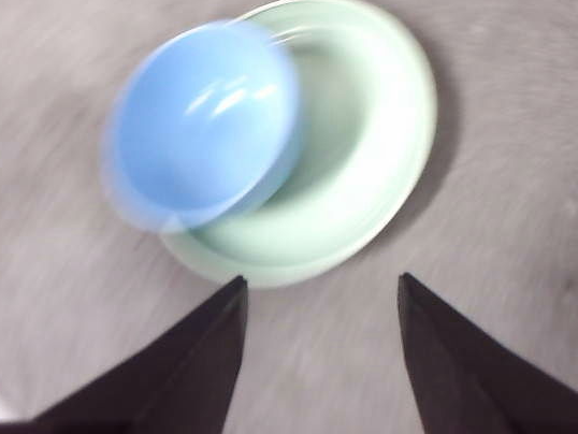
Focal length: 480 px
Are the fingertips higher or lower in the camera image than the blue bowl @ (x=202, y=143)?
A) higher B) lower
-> B
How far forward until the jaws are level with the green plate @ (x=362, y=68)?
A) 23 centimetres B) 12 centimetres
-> A
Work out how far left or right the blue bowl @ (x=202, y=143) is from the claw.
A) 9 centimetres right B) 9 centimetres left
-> B
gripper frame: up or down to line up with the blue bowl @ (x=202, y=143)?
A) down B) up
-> A
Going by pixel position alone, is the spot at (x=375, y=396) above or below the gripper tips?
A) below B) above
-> A
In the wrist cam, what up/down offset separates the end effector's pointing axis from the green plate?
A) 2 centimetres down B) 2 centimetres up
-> B
